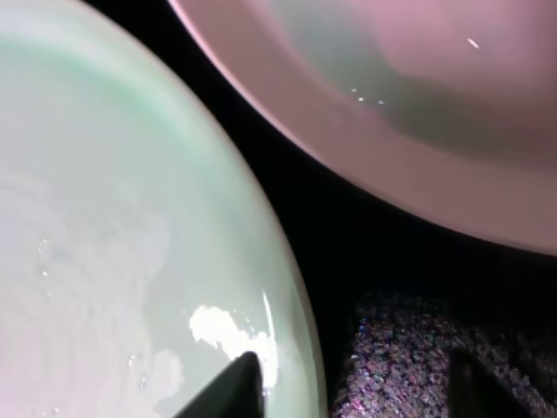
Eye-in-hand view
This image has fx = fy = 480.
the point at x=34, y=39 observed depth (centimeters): 12
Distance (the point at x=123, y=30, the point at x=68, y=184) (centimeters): 4
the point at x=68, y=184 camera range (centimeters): 13
